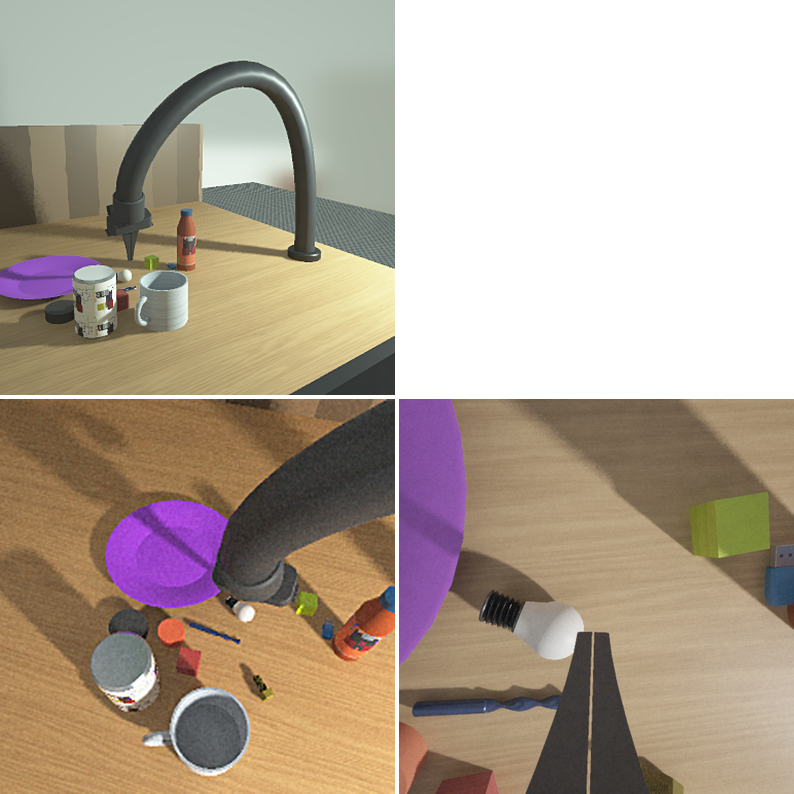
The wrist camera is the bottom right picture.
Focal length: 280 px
1. need to line up on the cube near (731, 526), how much each way
Right 0.063m, up 0.031m
2. need to line up on the drill bit, how much each way
Left 0.062m, down 0.060m
3. Should the TCP slide left or right to align with the bulb?
Left
4. So is the plug left of the fingers, or right of them?
Right
5. Looking at this photo, what's the depth of the drill bit?
0.151m
6. what is distance of the bulb to the camera
0.128m
